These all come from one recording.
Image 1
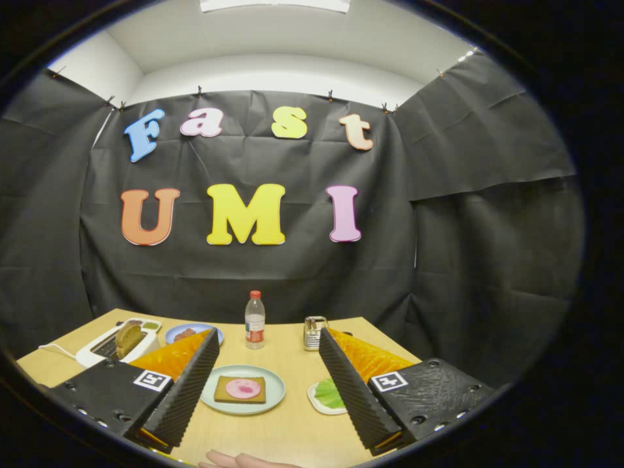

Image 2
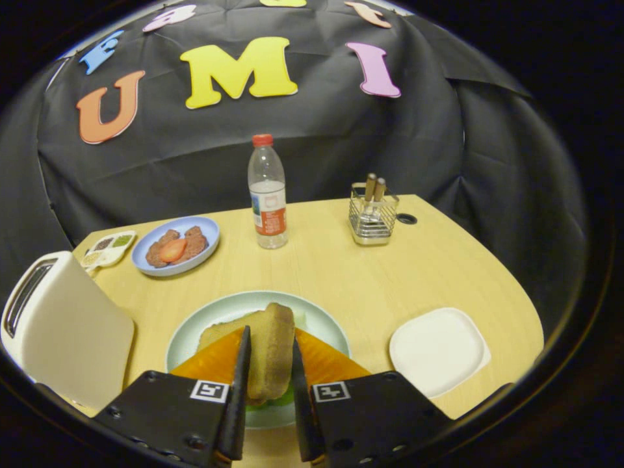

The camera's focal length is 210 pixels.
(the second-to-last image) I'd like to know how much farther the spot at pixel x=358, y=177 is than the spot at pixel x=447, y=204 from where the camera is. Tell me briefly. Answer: 18.1cm farther.
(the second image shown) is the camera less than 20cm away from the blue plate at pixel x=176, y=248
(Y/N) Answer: N
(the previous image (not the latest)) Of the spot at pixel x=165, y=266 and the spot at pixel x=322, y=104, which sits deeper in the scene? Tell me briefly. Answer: The spot at pixel x=322, y=104 is further.
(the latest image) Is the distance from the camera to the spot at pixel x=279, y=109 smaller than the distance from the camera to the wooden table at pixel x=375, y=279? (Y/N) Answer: N
